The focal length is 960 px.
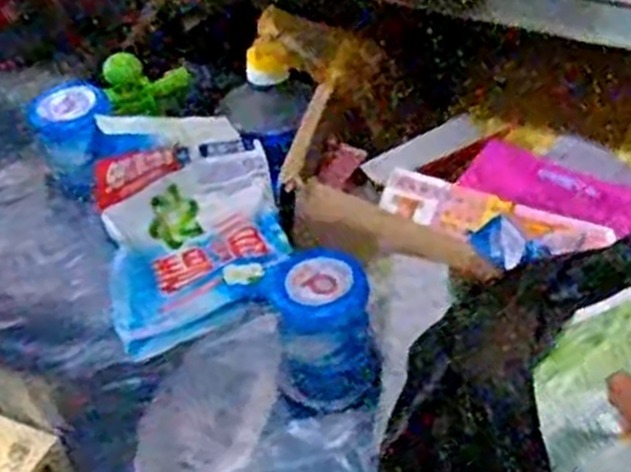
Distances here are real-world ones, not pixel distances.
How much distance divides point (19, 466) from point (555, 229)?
17.29 inches

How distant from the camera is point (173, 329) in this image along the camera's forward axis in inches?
26.65

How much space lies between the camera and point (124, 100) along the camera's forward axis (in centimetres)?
88.5

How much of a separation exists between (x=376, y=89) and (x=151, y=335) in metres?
0.325

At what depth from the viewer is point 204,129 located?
2.537 feet

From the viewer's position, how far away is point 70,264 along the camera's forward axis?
28.10 inches

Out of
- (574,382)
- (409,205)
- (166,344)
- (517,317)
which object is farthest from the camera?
(409,205)

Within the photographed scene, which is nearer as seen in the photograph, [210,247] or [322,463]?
[322,463]

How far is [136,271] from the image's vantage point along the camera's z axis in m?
0.707

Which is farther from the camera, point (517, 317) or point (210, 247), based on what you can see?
point (210, 247)

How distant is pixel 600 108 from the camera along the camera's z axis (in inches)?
35.67

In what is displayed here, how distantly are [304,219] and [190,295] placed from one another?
4.05 inches

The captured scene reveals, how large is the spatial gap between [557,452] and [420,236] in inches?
9.73

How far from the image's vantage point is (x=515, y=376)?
1.741 ft

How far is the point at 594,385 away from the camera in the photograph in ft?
1.618

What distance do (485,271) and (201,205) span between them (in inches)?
8.77

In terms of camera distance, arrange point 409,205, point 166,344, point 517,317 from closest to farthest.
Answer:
point 517,317 → point 166,344 → point 409,205

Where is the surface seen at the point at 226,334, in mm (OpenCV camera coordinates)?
(-58, 65, 660)

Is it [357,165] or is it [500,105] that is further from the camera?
[500,105]

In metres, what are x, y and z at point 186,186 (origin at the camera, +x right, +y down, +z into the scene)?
(-0.097, -0.038, 0.746)

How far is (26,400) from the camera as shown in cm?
73.6

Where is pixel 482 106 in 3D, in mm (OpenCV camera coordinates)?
(170, -132, 962)

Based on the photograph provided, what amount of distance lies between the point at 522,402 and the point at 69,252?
35.7 centimetres
